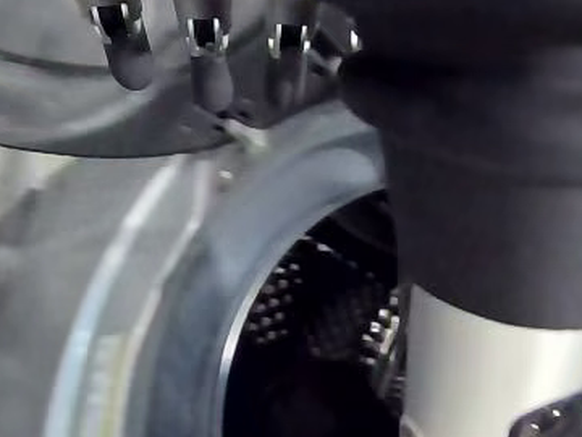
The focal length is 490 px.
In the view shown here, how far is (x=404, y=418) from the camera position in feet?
0.292

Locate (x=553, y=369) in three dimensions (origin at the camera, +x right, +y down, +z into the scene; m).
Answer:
(0.035, 0.020, 0.065)

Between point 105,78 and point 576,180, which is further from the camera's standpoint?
point 105,78

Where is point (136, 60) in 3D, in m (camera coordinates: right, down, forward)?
(-0.052, -0.053, 0.161)

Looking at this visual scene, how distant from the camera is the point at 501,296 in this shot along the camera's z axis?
61mm

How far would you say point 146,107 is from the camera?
0.292 metres

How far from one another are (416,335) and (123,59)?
0.130m

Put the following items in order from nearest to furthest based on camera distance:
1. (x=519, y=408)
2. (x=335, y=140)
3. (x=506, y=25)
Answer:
1. (x=506, y=25)
2. (x=519, y=408)
3. (x=335, y=140)

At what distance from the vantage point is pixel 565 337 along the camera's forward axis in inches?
2.46

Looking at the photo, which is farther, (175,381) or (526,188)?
(175,381)

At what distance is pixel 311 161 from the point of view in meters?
0.360

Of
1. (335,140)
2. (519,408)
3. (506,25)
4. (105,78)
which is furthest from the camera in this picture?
(335,140)

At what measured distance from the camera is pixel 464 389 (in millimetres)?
72

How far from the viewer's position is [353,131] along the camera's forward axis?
318 mm

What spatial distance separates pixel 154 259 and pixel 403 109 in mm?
356

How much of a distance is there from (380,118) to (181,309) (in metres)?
0.334

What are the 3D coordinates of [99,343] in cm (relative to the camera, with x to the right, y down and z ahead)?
(-14.0, 9.0, 37.4)

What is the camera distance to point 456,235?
0.197ft

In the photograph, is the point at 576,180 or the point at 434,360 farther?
the point at 434,360

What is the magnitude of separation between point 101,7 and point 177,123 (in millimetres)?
184

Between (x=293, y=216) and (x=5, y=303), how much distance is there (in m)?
0.367

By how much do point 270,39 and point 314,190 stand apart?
209 millimetres

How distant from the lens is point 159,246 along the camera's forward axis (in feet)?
1.292
